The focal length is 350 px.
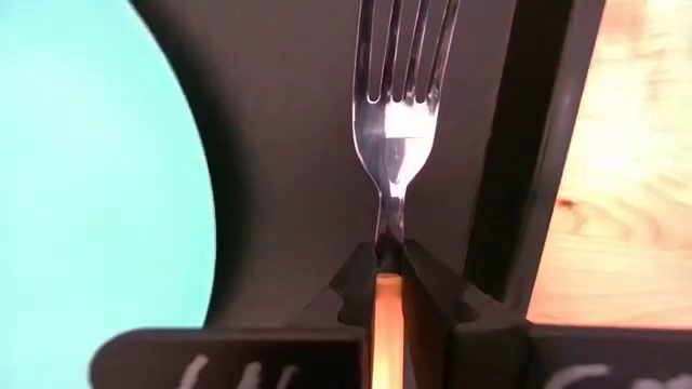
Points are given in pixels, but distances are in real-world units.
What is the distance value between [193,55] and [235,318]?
0.394 feet

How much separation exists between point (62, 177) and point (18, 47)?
54 mm

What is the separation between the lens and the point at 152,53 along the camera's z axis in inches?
5.14

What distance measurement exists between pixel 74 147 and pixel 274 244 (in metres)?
0.094

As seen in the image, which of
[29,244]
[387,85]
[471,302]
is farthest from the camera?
[29,244]

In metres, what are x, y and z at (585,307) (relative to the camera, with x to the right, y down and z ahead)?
(0.110, 0.052, 0.161)

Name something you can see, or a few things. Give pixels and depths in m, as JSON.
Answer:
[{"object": "orange handle", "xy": [387, 290], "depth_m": 0.094}, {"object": "fork", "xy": [389, 130], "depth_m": 0.102}]

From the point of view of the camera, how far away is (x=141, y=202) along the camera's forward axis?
0.147 metres

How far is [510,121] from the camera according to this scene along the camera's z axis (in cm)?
14.1

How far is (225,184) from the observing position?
0.154 metres

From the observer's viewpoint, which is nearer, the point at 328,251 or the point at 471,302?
the point at 471,302

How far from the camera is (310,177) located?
0.154 m

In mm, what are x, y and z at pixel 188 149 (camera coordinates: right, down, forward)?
(-62, -18, 136)

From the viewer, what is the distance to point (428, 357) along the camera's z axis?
69 millimetres

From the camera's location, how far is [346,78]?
0.474 feet

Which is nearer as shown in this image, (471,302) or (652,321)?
(471,302)

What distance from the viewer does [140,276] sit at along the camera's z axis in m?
0.153

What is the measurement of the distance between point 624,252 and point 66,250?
252 mm
